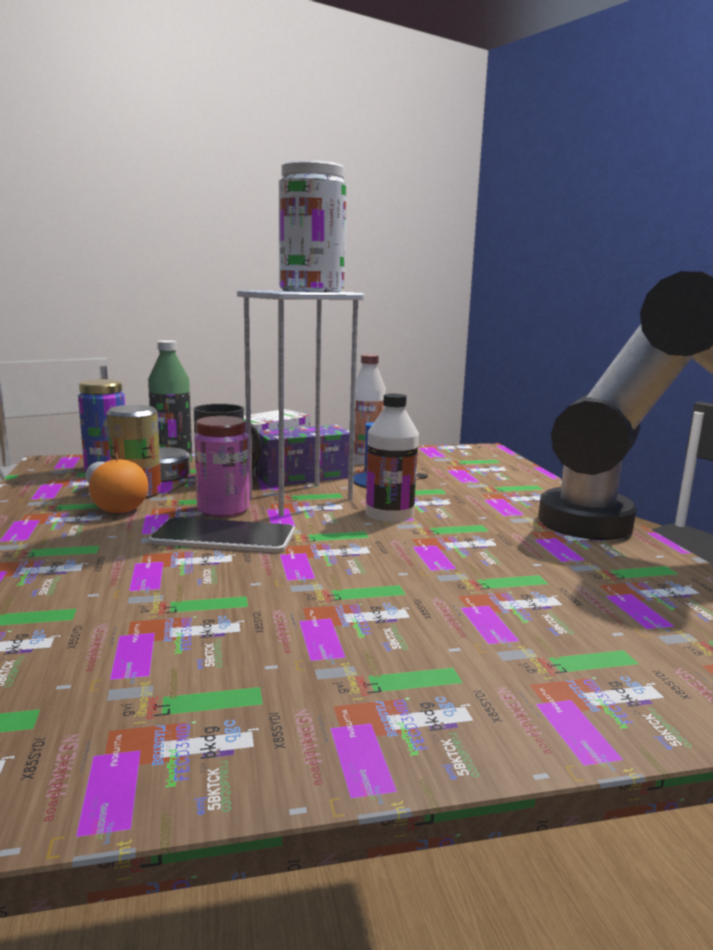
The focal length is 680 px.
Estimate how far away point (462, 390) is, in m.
4.60
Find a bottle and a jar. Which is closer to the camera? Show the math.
Bottle: at (171, 398), depth ~ 107.9 cm
Jar: at (222, 466), depth ~ 85.6 cm
Compare the depths: 85.6 < 107.9
Closer to the camera: jar
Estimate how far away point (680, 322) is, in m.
0.74
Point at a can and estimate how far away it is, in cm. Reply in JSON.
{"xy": [136, 441], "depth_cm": 91.5}
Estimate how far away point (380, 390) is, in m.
1.13
